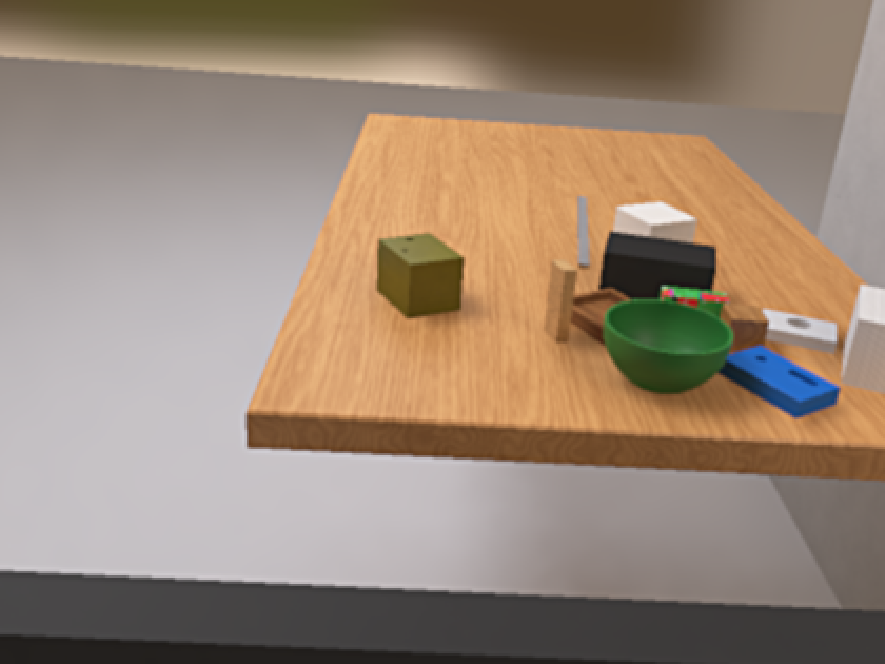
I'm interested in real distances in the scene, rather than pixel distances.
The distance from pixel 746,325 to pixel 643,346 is 13.5 cm.
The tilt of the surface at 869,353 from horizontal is 90°.
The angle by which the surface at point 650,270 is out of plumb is 1°.
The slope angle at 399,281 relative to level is 90°.
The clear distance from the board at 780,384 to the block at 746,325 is 1.1 cm.
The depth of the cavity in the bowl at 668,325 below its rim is 3.8 cm.
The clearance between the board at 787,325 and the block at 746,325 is 0.7 cm.
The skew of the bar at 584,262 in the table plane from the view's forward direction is 6°.
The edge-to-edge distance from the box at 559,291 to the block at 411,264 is 7.5 cm.
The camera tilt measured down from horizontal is 26°.
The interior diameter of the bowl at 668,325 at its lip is 8.9 cm.
